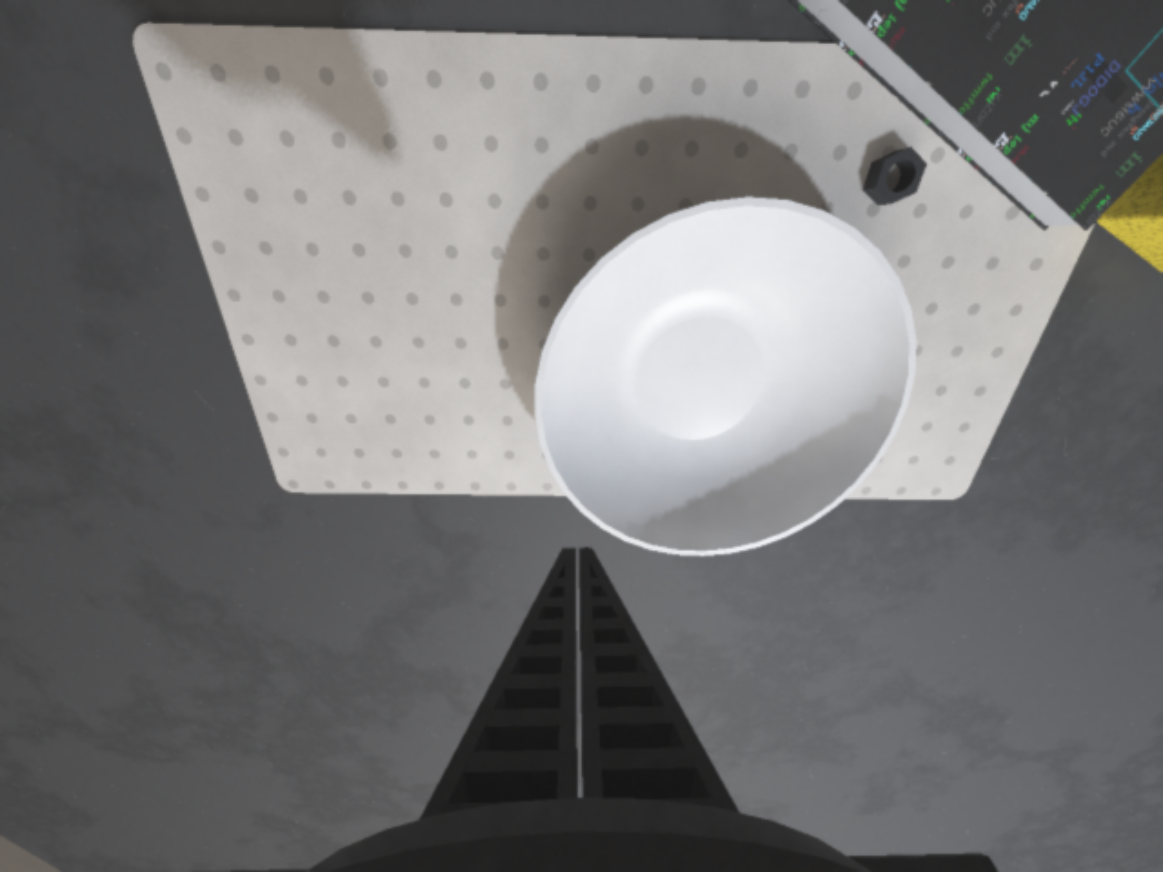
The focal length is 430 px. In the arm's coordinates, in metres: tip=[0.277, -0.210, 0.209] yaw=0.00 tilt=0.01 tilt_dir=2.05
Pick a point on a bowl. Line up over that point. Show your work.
Bowl: at (725, 376)
Going straight down, the gripper lands at: (576, 390)
Offset right in the picture ≈ 0.081 m
Offset up in the picture ≈ 0.002 m
Picture right, in the arm's axes = (cos(yaw), sin(yaw)) = (cos(0.00), sin(0.00)) = (1.000, 0.000)
Picture up, in the arm's axes = (-sin(yaw), cos(yaw)) = (0.000, 1.000)
Move = offset right · picture right + offset up · picture up = 0.081 · (1.000, 0.000) + 0.002 · (0.000, 1.000) = (0.081, 0.002) m
New position = tip + move = (0.277, -0.210) + (0.081, 0.002) = (0.358, -0.208) m
Length of the move = √(0.081² + 0.002²) = 0.081 m
Already lined up (within 0.02 m)? 0.081 ≥ 0.02, so no
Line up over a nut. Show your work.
Nut: at (905, 182)
Going straight down, the gripper lands at: (576, 390)
Offset right in the picture ≈ 0.150 m
Offset up in the picture ≈ 0.094 m
Picture right, in the arm's axes = (cos(yaw), sin(yaw)) = (cos(0.00), sin(0.00)) = (1.000, 0.000)
Picture up, in the arm's axes = (-sin(yaw), cos(yaw)) = (0.000, 1.000)
Move = offset right · picture right + offset up · picture up = 0.150 · (1.000, 0.000) + 0.094 · (0.000, 1.000) = (0.150, 0.094) m
New position = tip + move = (0.277, -0.210) + (0.150, 0.094) = (0.427, -0.116) m
Length of the move = √(0.150² + 0.094²) = 0.177 m
Already lined up (within 0.02 m)? 0.177 ≥ 0.02, so no
